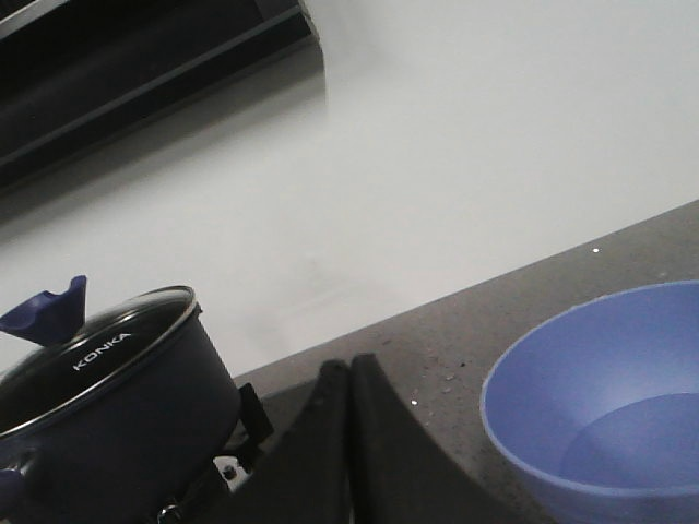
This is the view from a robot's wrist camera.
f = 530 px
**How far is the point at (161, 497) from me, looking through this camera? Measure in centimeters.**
31.3 cm

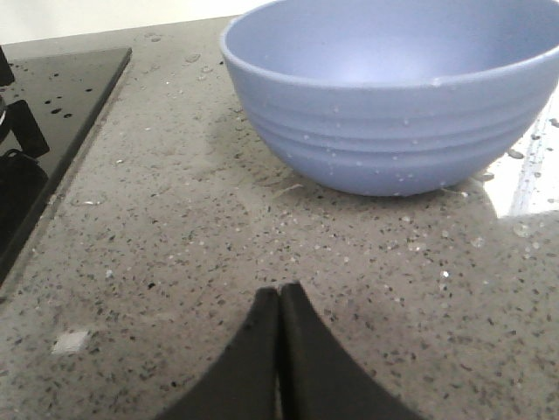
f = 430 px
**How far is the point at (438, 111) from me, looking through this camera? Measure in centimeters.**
13.7 cm

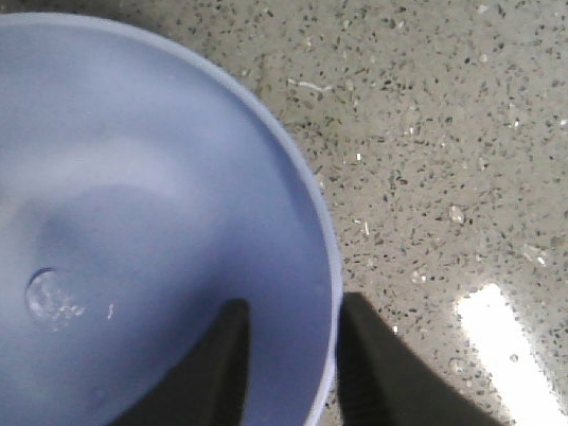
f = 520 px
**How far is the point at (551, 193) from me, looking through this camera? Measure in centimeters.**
21.0 cm

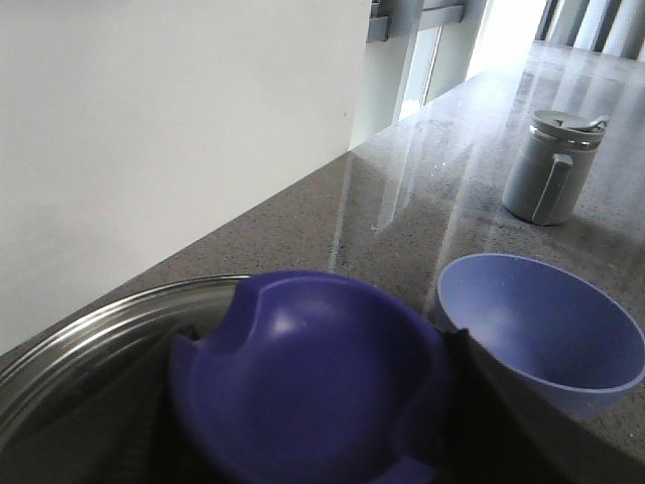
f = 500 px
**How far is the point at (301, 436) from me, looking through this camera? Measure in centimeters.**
9.1 cm

